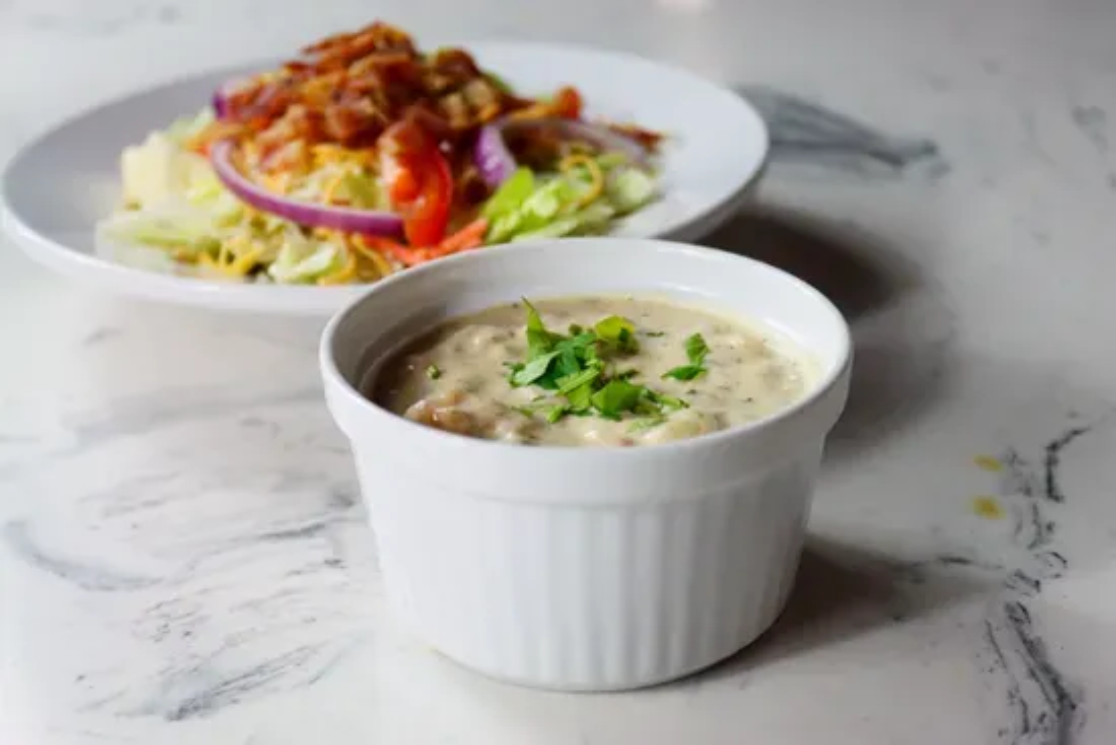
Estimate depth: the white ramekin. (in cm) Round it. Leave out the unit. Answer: 46
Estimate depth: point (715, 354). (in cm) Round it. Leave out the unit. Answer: 51
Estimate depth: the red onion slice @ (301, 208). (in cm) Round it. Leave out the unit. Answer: 63
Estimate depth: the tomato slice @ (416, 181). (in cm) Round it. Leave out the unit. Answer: 63
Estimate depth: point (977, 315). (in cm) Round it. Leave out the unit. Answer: 63
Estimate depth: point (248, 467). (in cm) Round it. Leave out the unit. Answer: 57
